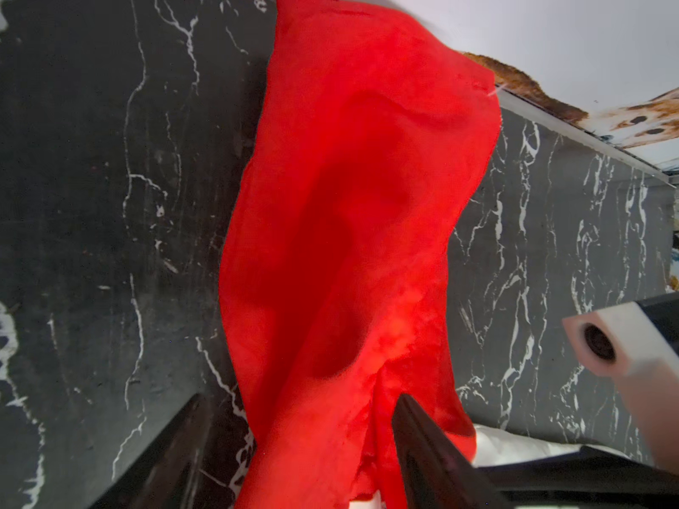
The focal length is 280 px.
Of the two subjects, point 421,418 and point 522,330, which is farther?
point 522,330

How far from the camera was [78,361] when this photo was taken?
0.327 feet

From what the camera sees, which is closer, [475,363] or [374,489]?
[374,489]

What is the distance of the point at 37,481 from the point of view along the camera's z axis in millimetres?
95

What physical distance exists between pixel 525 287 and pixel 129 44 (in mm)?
311

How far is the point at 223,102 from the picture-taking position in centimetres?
12.3

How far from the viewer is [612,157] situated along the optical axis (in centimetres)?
34.1

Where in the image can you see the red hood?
(345, 221)

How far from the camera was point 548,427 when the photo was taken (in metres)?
0.303

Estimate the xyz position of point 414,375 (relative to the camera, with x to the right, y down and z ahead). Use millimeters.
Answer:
(39, 61, 162)

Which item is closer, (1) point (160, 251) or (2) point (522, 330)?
(1) point (160, 251)

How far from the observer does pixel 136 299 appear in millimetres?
109

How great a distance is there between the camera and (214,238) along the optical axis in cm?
12.5

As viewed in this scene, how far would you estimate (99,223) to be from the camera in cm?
10.0

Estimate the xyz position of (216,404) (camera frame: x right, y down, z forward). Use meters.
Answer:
(-0.059, 0.067, 0.130)

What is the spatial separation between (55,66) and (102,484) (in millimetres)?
155

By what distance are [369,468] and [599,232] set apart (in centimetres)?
33.8

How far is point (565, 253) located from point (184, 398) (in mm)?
342
